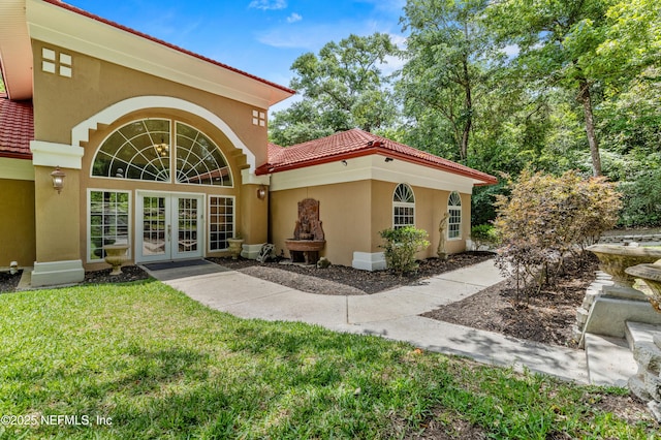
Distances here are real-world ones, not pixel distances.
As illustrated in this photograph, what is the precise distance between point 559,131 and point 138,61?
2157 cm

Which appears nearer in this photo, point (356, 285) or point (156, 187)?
point (356, 285)

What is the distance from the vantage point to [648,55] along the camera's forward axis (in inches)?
376

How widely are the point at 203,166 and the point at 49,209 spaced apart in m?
4.37

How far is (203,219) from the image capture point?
33.4ft

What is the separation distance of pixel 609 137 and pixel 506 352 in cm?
1921

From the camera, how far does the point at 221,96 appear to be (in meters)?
9.88

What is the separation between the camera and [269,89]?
10.4 metres

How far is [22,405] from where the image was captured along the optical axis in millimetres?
2283

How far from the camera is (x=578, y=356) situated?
10.6 feet

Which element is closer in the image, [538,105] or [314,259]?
[314,259]

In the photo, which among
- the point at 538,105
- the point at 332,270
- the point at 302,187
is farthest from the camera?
the point at 538,105

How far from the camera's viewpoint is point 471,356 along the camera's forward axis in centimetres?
322

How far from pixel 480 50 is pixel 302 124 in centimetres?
1204

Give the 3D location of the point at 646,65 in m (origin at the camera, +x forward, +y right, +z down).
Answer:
(10.05, 10.95, -5.36)

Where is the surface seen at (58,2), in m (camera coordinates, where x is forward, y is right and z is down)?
(6.46, -6.07, -4.85)

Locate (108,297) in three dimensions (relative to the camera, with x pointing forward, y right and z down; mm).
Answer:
(5520, -4222, 1486)

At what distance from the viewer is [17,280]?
720 centimetres

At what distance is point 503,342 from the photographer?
3.65m

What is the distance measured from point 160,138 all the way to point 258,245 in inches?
186

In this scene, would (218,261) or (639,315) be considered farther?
(218,261)

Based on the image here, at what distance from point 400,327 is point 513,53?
18.3m

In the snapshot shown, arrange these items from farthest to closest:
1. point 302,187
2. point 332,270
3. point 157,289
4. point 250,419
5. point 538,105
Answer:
1. point 538,105
2. point 302,187
3. point 332,270
4. point 157,289
5. point 250,419
